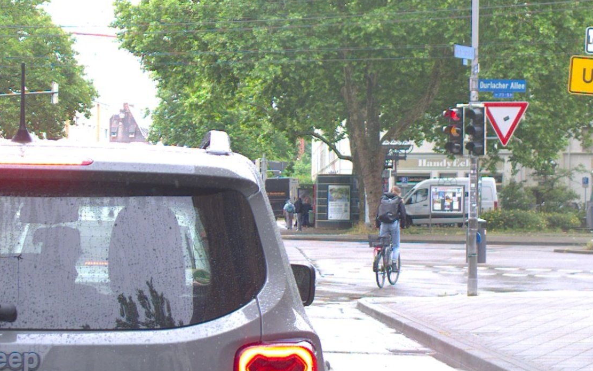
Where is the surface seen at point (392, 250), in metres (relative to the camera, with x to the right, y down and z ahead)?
(1.71, 1.16, 32.82)

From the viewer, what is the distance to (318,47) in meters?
71.4

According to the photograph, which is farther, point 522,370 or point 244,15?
point 244,15

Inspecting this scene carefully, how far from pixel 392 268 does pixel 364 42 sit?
46.4 metres

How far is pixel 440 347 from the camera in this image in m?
20.2

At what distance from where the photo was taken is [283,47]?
71.0 metres

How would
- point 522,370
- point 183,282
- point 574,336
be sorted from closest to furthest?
point 183,282
point 522,370
point 574,336

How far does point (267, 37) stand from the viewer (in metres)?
71.7

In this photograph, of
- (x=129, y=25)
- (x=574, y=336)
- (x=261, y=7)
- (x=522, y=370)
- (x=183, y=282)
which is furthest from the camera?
(x=129, y=25)

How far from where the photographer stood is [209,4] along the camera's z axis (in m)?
76.0

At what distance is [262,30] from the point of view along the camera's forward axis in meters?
72.2

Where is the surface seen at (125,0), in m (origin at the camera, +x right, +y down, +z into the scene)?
(-7.16, -7.68, 76.56)

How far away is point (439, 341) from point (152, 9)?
55624 mm

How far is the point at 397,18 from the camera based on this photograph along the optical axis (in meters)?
70.6

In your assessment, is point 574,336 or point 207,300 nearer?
point 207,300

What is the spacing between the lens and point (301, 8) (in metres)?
72.3

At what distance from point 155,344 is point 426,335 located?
677 inches

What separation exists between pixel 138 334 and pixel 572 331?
52.8ft

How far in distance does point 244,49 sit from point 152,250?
67984mm

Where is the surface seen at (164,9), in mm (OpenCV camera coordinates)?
(-5403, -7145, 74794)

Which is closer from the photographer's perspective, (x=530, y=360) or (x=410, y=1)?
(x=530, y=360)

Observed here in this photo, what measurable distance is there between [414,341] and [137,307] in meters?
16.2

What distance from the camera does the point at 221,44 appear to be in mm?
78843
